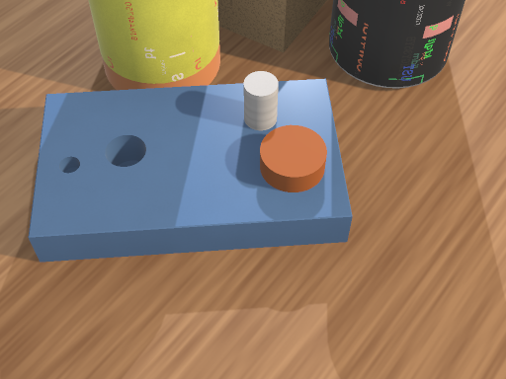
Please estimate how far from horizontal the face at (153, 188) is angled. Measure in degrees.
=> 0°
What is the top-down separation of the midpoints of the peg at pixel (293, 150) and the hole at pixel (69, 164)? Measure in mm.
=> 101mm
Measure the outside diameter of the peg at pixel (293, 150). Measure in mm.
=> 30mm
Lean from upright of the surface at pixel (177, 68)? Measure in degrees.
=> 0°
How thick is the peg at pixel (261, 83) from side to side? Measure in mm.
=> 16mm
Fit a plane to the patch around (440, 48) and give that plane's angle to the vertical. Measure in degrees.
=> 0°
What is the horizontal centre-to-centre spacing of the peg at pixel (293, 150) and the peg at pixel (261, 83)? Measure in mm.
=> 32mm
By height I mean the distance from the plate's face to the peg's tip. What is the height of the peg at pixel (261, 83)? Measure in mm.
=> 24mm
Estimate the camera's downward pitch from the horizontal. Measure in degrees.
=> 54°
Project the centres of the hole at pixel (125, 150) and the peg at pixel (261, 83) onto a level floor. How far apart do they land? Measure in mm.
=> 66mm
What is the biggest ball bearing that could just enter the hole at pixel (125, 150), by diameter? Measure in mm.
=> 19mm
